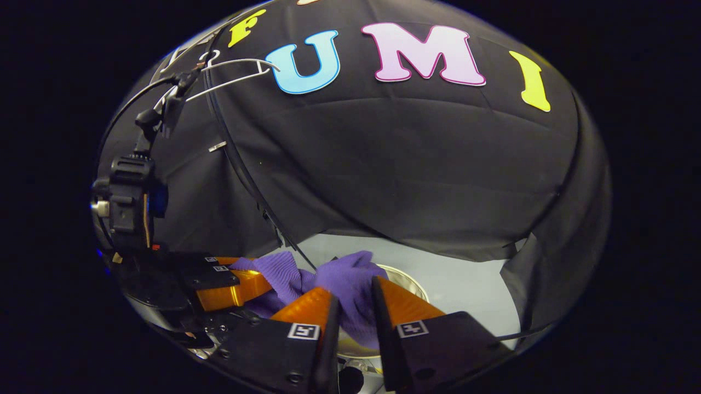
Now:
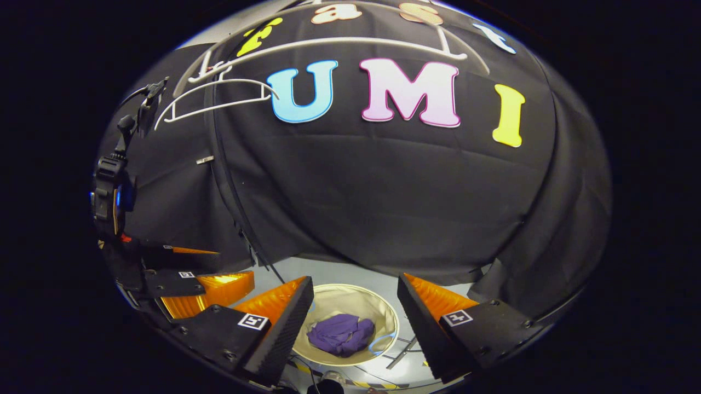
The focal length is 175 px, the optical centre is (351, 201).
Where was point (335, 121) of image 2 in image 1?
[347, 86]
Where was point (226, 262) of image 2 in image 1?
[253, 246]
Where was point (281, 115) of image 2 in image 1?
[287, 88]
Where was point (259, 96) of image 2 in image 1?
[257, 71]
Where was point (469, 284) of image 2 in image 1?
[502, 261]
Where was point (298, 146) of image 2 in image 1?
[311, 117]
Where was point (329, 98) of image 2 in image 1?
[336, 65]
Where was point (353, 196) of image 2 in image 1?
[378, 164]
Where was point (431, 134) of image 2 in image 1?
[457, 92]
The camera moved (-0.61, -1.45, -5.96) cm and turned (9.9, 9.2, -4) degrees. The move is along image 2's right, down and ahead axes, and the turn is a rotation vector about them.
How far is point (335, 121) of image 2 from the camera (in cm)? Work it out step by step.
Same point in image 1: (347, 86)
Lens distortion: too large to triangulate
Depth by eye ≈ 56.3 cm
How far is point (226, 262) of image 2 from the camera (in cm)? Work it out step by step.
Same point in image 1: (253, 246)
Lens distortion: too large to triangulate
Depth by eye ≈ 100.9 cm
